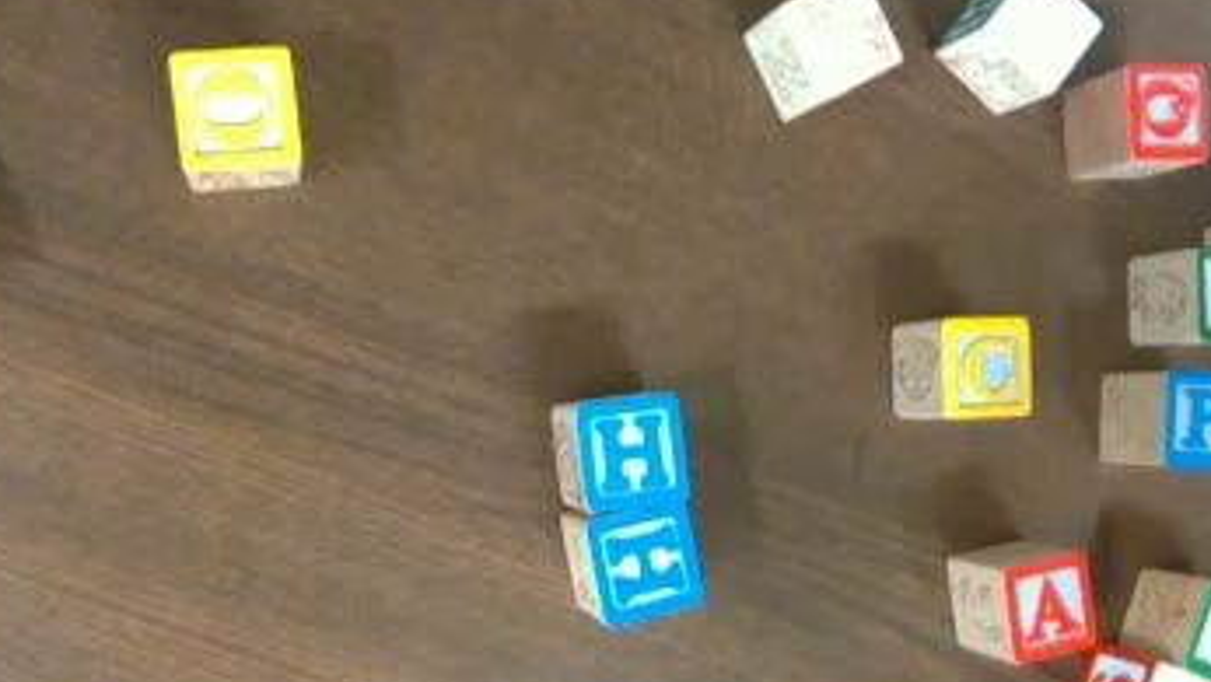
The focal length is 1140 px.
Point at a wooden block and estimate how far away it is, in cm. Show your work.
Pixel: (1139, 113)
Opposite edges: (1137, 64), (1137, 176)
Apparent size = 176 − 64 = 112 px
Actual size ≈ 3.5 cm
Distance = focal length × actual size / apparent size = 1140 × 3.5 / 112 = 35.6 cm
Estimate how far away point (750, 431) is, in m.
0.356
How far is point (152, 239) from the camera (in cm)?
31.3
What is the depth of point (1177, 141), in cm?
35.9
